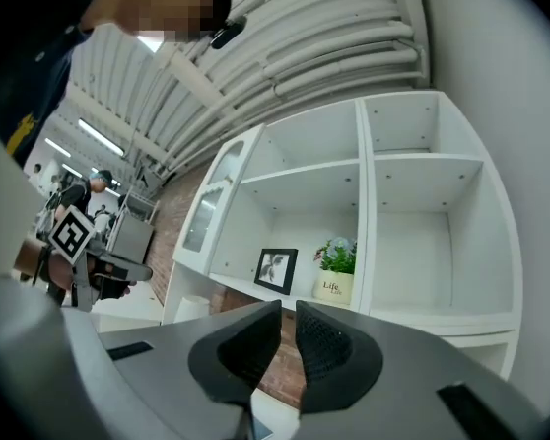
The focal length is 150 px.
So how far away from us is the surface at (x=309, y=256) in this picture? Measure in centimeters. Return JSON.
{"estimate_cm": 51.8}

Estimate how far from the lens the surface at (x=382, y=135) is. Measure in centimeters. Return JSON.
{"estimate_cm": 46.1}

Which is further off, the surface at (x=205, y=109) or the surface at (x=162, y=167)? Return JSON.
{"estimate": "surface at (x=162, y=167)"}

